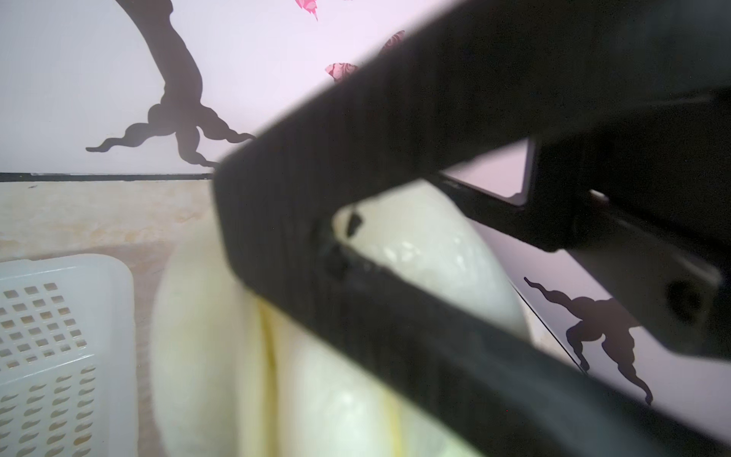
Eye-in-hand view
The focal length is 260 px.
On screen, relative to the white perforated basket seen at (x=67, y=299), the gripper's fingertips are lower.
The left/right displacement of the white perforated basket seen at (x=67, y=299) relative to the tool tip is 26 centimetres left.
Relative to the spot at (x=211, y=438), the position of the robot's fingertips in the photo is higher.
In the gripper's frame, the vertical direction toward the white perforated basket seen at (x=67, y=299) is down.
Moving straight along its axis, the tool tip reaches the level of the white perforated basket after 11 centimetres.
